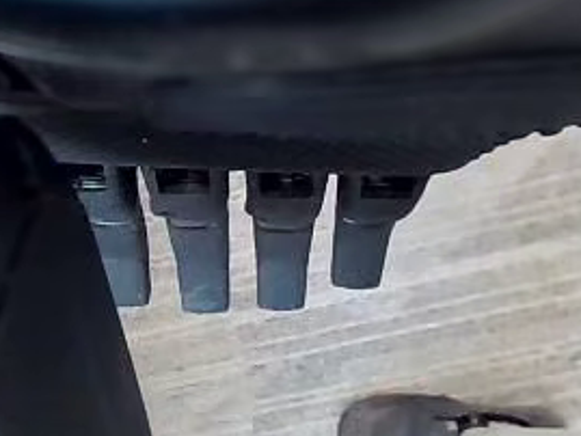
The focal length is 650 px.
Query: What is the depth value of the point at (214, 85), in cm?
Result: 6.3 centimetres
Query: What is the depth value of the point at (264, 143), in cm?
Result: 7.8 centimetres
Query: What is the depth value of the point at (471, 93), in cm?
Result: 7.0 centimetres
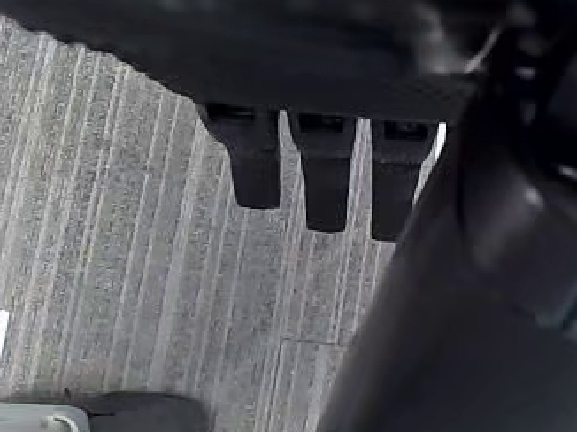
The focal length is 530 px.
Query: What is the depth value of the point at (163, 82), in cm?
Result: 8.4 centimetres
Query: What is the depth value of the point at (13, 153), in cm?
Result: 60.6 centimetres
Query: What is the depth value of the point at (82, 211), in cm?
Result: 60.7 centimetres
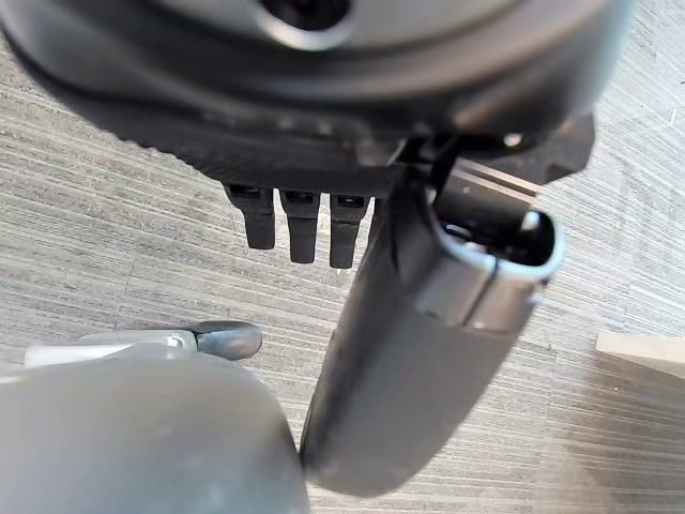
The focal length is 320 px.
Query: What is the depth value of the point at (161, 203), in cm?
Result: 57.5 centimetres
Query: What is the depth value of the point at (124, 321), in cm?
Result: 54.9 centimetres
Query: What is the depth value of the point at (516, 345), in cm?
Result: 82.9 centimetres
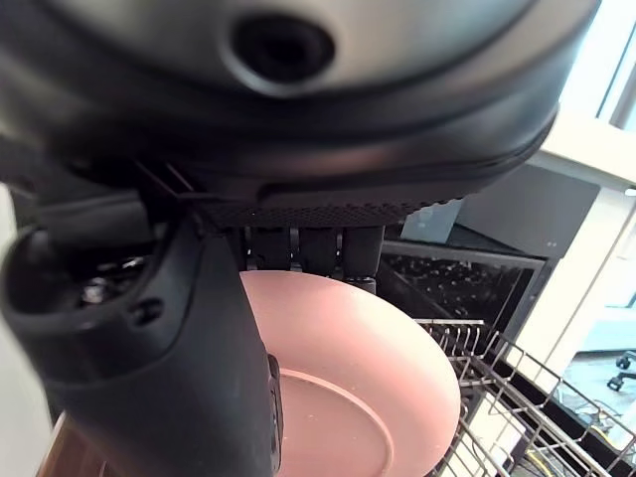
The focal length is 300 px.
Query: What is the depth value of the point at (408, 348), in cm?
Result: 12.6 centimetres
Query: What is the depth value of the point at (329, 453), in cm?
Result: 15.4 centimetres
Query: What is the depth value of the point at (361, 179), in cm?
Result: 5.7 centimetres
